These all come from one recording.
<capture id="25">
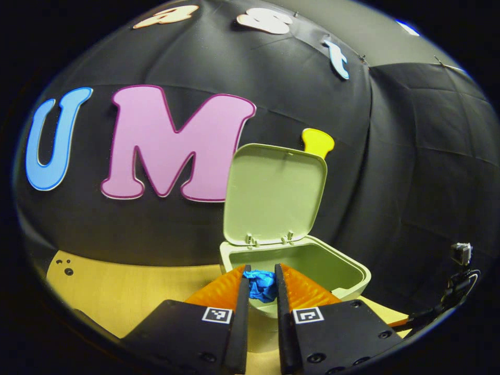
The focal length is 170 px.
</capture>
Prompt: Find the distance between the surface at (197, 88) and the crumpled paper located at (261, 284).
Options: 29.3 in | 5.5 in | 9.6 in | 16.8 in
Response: 16.8 in

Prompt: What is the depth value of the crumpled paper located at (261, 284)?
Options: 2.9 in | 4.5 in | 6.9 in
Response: 4.5 in

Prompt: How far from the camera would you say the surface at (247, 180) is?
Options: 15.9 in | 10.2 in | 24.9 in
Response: 10.2 in

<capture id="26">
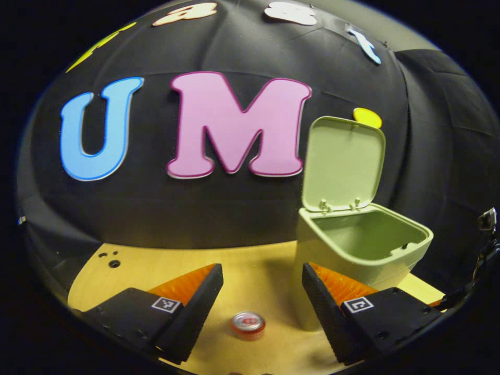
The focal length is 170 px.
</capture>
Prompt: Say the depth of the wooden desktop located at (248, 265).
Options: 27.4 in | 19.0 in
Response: 19.0 in

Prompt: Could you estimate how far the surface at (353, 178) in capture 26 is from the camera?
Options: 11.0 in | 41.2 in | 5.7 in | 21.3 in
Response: 11.0 in

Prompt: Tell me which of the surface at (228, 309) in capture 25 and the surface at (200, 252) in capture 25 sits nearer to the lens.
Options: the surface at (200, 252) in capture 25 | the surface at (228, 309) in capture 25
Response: the surface at (228, 309) in capture 25

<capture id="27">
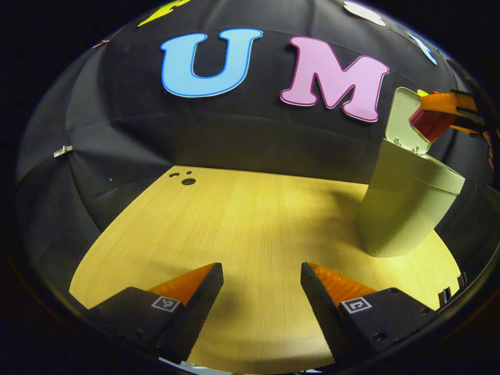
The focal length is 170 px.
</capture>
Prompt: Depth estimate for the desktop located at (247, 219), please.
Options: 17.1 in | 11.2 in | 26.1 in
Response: 17.1 in

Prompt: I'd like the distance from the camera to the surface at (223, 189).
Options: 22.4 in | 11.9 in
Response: 22.4 in

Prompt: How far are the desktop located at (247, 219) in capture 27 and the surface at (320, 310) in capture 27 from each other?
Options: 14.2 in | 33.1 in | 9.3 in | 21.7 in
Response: 14.2 in

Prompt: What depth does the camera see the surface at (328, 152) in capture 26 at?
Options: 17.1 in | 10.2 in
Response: 10.2 in

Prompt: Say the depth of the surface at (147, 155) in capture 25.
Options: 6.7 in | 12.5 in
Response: 12.5 in

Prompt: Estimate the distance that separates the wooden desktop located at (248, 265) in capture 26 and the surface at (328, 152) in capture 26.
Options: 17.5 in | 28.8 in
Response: 17.5 in

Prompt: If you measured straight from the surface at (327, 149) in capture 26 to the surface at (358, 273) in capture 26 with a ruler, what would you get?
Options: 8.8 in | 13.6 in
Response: 8.8 in

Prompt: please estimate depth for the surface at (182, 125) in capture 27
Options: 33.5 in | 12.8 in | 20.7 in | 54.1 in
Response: 20.7 in

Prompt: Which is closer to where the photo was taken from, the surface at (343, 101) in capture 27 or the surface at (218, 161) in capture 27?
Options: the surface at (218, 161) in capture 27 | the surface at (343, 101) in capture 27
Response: the surface at (343, 101) in capture 27

